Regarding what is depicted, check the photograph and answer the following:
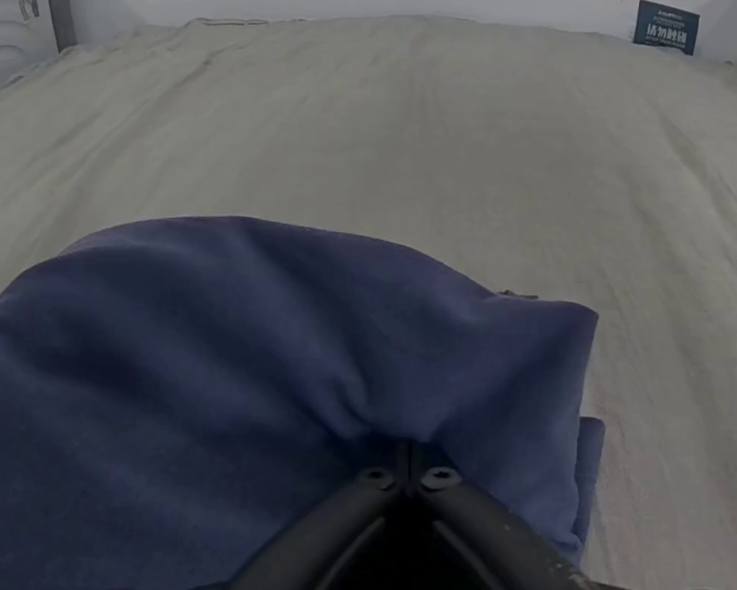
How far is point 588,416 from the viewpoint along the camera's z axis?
129 millimetres

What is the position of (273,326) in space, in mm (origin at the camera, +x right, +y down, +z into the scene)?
(-25, 8, 109)

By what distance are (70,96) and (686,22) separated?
1323 millimetres

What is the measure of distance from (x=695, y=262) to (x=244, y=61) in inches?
20.84

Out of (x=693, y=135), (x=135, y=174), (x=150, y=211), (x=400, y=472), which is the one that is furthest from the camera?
(x=693, y=135)

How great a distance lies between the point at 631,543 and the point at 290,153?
27.5 centimetres

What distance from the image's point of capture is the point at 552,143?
272 millimetres

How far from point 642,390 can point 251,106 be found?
354mm

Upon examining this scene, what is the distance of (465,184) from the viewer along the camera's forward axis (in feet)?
0.769

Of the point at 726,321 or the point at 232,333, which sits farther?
the point at 726,321

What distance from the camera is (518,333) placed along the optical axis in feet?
0.335

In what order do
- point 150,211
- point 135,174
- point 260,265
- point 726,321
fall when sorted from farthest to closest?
point 135,174 > point 150,211 > point 726,321 > point 260,265

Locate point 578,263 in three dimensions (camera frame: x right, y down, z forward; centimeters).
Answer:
(9.9, -1.4, 18.3)

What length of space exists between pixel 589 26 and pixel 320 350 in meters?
1.135

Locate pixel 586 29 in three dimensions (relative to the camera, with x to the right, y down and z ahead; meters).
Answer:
(0.534, -0.665, 0.828)

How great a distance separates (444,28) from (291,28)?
30.9 cm

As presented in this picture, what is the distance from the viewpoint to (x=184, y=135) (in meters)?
0.305

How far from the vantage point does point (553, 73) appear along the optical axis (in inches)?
16.17

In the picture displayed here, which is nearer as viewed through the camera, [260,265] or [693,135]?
[260,265]

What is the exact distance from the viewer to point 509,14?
0.863 metres

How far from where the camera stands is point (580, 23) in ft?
2.701

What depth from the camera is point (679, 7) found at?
701mm

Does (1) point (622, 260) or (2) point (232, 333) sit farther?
(1) point (622, 260)
